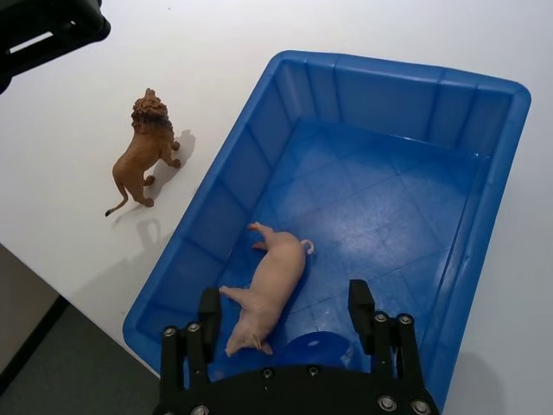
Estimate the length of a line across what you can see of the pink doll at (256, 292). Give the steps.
True size ≈ 9.7 cm
Opposite edges: (231, 355), (282, 232)
Apparent size = √((282 - 231)² + (355 - 232)²) = 133 px
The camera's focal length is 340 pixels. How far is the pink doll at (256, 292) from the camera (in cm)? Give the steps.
Depth = focal length · true size / apparent size = 340 · 9.7 / 133 = 24.8 cm
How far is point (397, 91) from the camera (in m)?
0.24
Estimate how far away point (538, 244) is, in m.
0.23
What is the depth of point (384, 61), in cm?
24.0
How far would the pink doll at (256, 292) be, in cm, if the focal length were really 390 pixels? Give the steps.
Depth = focal length · true size / apparent size = 390 · 9.7 / 133 = 28.4 cm
